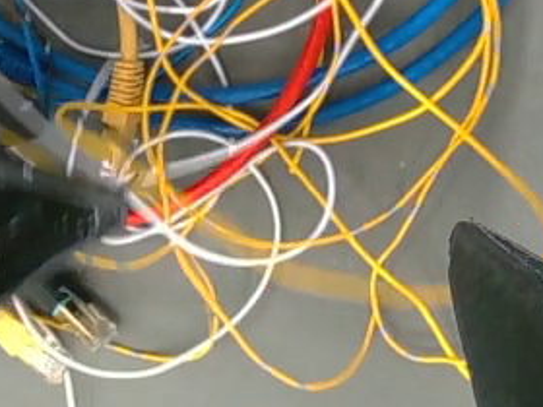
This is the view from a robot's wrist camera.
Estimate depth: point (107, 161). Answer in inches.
10.8 in
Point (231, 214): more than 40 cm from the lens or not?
nope
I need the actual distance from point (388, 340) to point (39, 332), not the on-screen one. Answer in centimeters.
13.4 cm
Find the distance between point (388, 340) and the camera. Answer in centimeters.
26.8 cm
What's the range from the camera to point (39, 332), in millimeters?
297 mm
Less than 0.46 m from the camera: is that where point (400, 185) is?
yep
